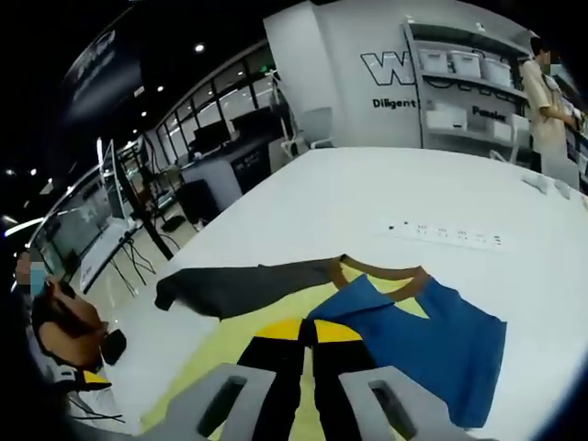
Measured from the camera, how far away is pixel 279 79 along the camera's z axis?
182.5cm

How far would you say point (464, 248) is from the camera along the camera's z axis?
248 mm

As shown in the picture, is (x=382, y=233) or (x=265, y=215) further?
(x=265, y=215)

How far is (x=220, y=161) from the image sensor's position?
181.7 cm

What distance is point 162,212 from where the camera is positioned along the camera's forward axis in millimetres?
3074

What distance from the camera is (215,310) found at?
26.9 centimetres

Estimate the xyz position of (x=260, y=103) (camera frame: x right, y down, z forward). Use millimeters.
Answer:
(-803, -2284, 2892)

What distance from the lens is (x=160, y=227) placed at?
8.849ft

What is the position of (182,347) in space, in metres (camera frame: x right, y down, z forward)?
(-0.193, 0.185, 0.218)

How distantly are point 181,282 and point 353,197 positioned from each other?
16.96 inches

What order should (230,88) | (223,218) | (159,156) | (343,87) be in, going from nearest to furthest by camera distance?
(223,218) < (343,87) < (230,88) < (159,156)

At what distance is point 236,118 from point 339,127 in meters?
2.05

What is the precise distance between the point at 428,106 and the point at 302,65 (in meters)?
1.47

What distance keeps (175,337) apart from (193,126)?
5141 mm

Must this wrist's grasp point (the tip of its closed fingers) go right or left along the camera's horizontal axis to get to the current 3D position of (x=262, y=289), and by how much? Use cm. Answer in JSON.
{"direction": "left", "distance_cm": 7.8}

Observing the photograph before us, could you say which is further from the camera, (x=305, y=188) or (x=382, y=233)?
(x=305, y=188)

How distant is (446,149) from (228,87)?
3.87 metres

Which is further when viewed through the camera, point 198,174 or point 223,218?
point 198,174

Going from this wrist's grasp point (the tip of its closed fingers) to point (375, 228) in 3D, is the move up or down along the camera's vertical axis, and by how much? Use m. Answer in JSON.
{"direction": "up", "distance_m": 0.059}

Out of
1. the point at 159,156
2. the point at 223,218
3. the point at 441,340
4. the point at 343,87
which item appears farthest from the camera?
the point at 159,156

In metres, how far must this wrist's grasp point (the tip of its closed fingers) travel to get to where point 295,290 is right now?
0.15

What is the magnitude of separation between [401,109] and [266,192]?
85.09 inches

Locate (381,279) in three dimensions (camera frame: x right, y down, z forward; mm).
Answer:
(107, 69, 250)

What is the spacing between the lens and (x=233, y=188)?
6.537ft

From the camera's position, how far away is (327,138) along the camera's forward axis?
1.86m

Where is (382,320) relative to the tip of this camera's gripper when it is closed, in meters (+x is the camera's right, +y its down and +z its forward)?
(0.074, 0.044, 0.058)

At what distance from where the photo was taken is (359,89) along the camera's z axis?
1.84 meters
